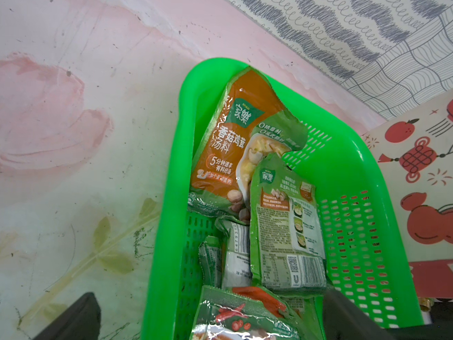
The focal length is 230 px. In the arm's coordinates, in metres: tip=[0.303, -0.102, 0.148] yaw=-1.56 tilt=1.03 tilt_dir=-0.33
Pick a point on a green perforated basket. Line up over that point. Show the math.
Green perforated basket: at (369, 269)
Where the gripper would land: (179, 303)
Error right in the image ~ 0.231 m
Error up in the image ~ 0.029 m
Image right, in the arm's axes = (cos(yaw), sin(yaw)) = (cos(-1.56), sin(-1.56)) = (0.011, -1.000)
Image up, in the arm's axes = (-sin(yaw), cos(yaw)) = (1.000, 0.011)
Move = error right * image right + error up * image up = 0.231 * (0.011, -1.000) + 0.029 * (1.000, 0.011) = (0.032, -0.231) m
New position = tip + move = (0.303, -0.102) + (0.032, -0.231) = (0.335, -0.333) m
Distance to move = sqrt(0.032**2 + (-0.231)**2) = 0.233 m
Lined up to begin with (within 0.02 m)? 0.233 >= 0.02, so no
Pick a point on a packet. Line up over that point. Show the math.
Packet: at (253, 128)
Where the gripper would land: (179, 303)
Error right in the image ~ 0.093 m
Error up in the image ~ 0.162 m
Image right, in the arm's axes = (cos(yaw), sin(yaw)) = (cos(-1.56), sin(-1.56)) = (0.011, -1.000)
Image up, in the arm's axes = (-sin(yaw), cos(yaw)) = (1.000, 0.011)
Move = error right * image right + error up * image up = 0.093 * (0.011, -1.000) + 0.162 * (1.000, 0.011) = (0.163, -0.091) m
New position = tip + move = (0.303, -0.102) + (0.163, -0.091) = (0.466, -0.193) m
Distance to move = sqrt(0.163**2 + (-0.091)**2) = 0.187 m
Lined up to begin with (within 0.02 m)? 0.187 >= 0.02, so no
